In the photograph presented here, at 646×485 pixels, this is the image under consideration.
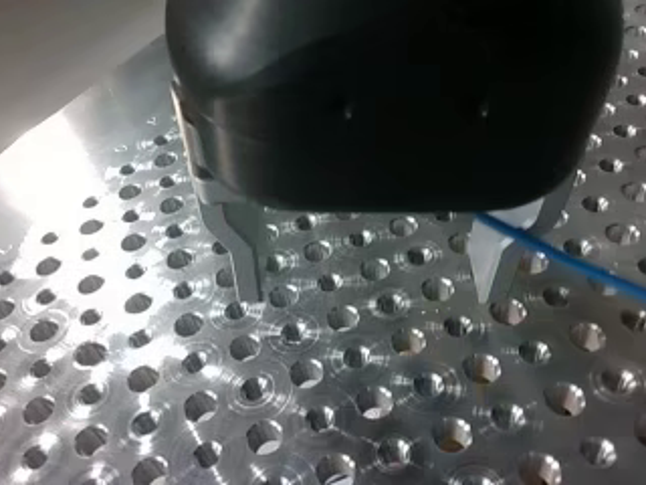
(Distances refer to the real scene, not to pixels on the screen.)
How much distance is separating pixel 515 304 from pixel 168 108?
0.17 metres

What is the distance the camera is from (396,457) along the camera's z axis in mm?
141

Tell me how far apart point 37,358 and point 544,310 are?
143mm

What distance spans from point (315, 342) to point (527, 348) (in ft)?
0.18

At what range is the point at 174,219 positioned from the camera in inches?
8.40

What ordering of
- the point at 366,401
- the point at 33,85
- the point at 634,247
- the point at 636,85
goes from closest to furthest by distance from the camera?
the point at 366,401 → the point at 634,247 → the point at 636,85 → the point at 33,85

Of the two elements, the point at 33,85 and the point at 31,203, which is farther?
the point at 33,85

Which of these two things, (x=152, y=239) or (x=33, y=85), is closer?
(x=152, y=239)

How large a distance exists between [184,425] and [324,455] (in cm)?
3.7

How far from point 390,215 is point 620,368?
0.266 feet

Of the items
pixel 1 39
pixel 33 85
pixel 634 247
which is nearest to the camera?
pixel 634 247

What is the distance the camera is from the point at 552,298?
0.17 metres

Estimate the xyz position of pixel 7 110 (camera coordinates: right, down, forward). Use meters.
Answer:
(-0.869, -0.363, 1.712)

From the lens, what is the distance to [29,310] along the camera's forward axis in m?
0.19

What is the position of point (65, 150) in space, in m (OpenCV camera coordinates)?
(-0.105, -0.037, 0.254)

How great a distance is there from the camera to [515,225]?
5.47 inches

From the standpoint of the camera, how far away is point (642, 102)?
0.22m

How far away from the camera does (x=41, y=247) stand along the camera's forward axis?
0.698 ft

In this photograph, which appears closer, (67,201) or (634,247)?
(634,247)

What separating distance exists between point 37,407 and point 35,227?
0.258 feet

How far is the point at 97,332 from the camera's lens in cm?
18.2

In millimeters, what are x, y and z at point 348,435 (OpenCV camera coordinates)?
(6, 47, 147)

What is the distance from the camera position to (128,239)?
21.0cm
